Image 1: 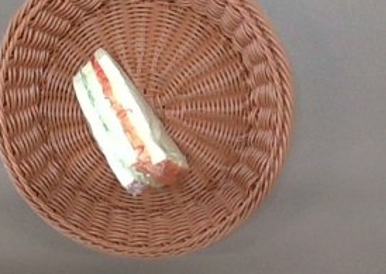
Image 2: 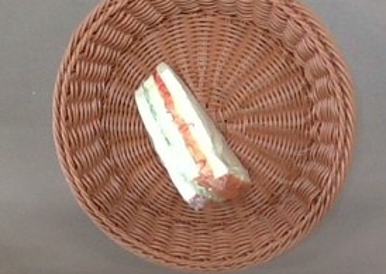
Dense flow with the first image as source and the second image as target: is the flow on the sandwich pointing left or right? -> right
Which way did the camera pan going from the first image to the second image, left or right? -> left
